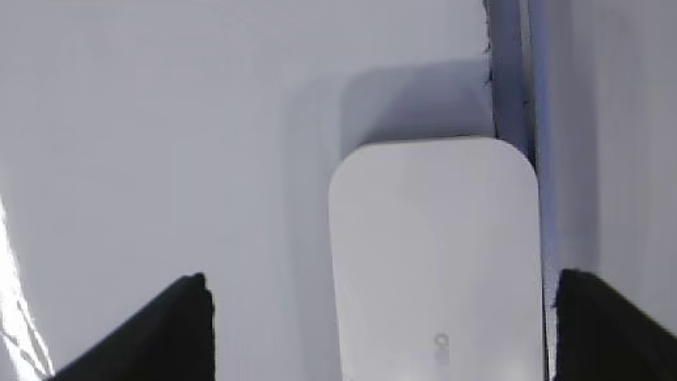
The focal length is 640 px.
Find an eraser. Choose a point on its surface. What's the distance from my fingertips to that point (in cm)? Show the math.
Where the fingertips would meet: at (383, 313), depth ~ 12.1 cm
Eraser: at (436, 321), depth ~ 19.9 cm
Ahead = object depth - fingertip depth = 19.9 - 12.1 = 7.8 cm
Right of the fingertips ~ 1.6 cm
Down from the fingertips ~ 1.9 cm
Total distance = sqrt(ahead**2 + right**2 + down**2) = sqrt(7.8**2 + 1.6**2 + 1.9**2) = 8.2 cm
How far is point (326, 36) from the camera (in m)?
0.202
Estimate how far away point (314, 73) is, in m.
0.205
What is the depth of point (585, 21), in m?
0.206
